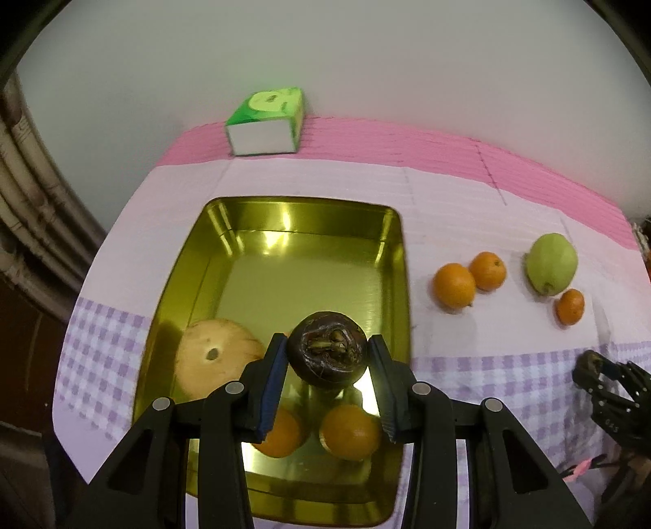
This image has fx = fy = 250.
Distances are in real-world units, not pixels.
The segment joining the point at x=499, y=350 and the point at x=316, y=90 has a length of 44.6 centimetres.
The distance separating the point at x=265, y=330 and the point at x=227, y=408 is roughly 13.1 centimetres.
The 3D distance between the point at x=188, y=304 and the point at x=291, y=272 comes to 9.7 centimetres.
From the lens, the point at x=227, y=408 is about 6.5 centimetres away.
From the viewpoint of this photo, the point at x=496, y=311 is 20.1 centimetres away.
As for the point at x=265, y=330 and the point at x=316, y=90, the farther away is the point at x=316, y=90.
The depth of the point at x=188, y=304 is 19.4 centimetres.
